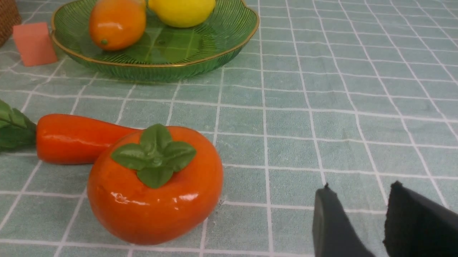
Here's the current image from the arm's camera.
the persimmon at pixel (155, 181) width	0.088 meters.
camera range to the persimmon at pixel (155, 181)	0.195 meters.
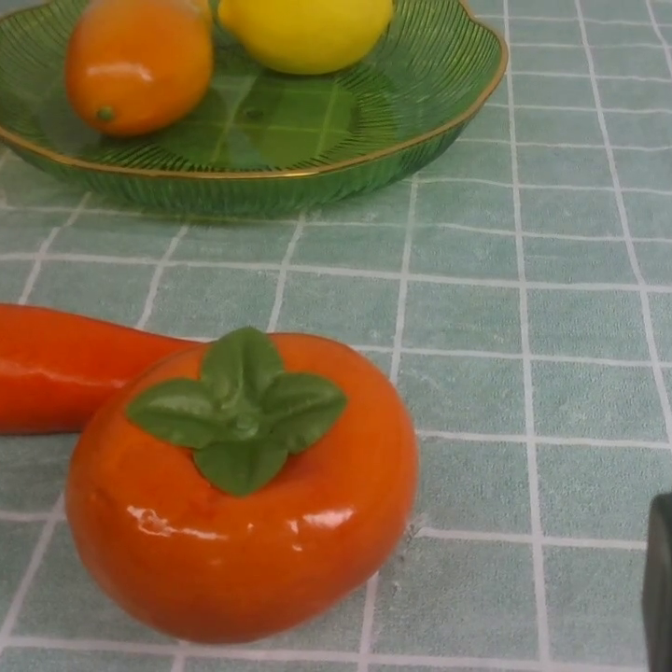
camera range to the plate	0.416 meters.
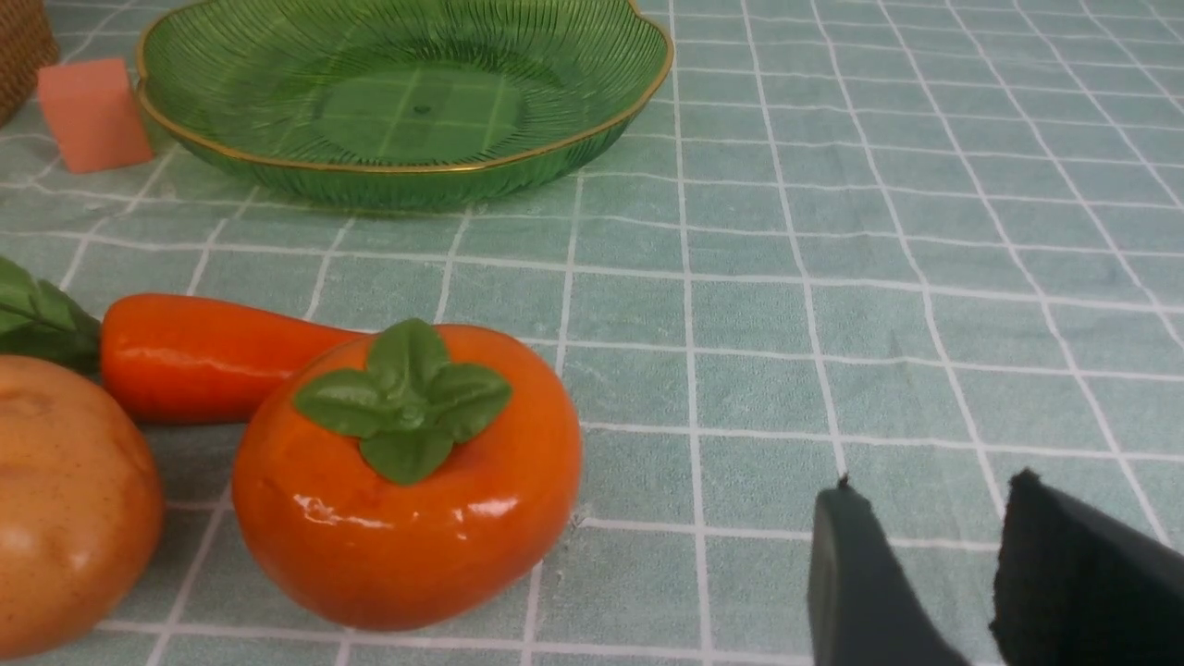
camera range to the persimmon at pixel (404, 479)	0.194 meters.
